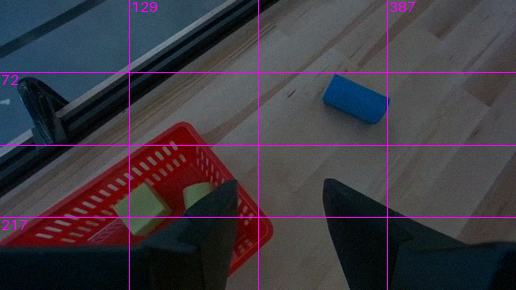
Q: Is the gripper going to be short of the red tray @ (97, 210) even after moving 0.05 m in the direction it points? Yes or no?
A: yes
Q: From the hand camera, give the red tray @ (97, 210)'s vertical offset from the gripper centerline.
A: down: 0.066 m
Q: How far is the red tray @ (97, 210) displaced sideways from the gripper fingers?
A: left: 0.143 m
